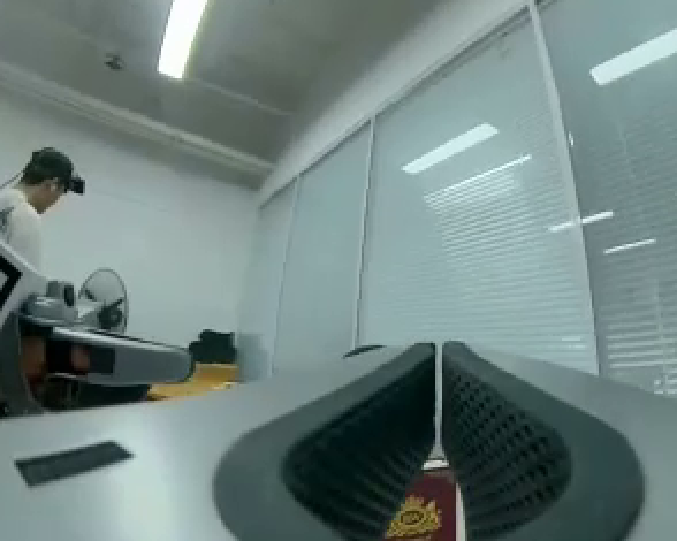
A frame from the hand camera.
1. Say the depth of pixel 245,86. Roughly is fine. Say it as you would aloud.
three hundred forty-seven centimetres
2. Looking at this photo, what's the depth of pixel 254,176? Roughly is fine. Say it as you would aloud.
three hundred ninety-four centimetres
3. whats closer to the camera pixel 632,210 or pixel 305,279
pixel 632,210
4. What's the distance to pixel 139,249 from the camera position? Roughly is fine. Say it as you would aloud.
three hundred forty-one centimetres
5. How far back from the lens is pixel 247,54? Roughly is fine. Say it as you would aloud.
three hundred centimetres
